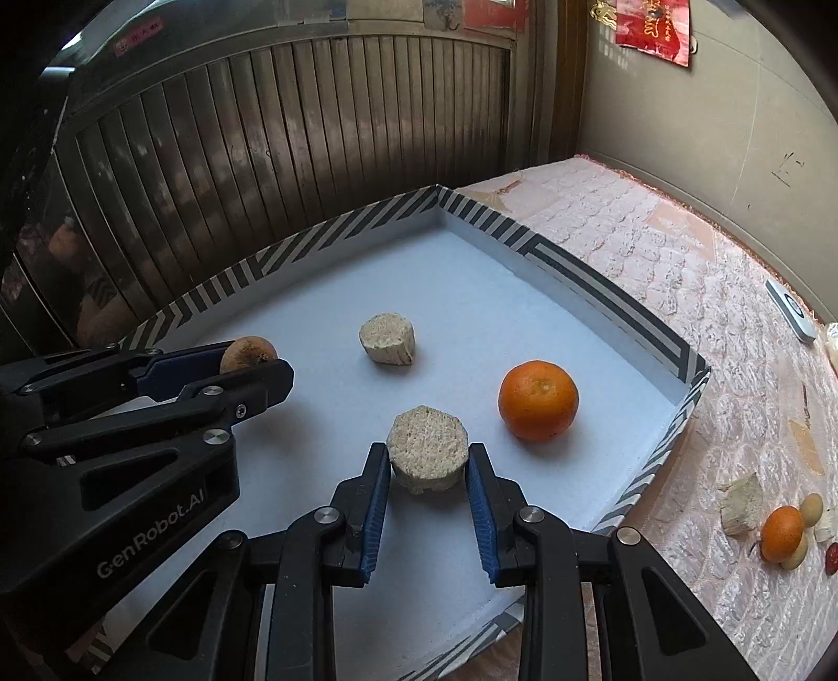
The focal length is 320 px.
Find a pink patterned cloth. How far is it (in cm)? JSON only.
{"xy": [681, 271], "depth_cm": 21.9}
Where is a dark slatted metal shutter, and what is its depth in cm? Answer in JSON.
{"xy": [273, 136], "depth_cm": 23.4}
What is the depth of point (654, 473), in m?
0.087
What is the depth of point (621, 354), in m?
0.160
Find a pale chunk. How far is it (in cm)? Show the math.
Position in the image: (427, 455)
Edge pixels: (422, 405), (433, 491)
Apparent size = sqrt((433 - 422)^2 + (491 - 405)^2) = 87 px
Actual size: about 3.3 cm
Depth = focal length * actual size / apparent size = 320 * 3.3 / 87 = 12.1 cm
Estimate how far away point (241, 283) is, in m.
0.180
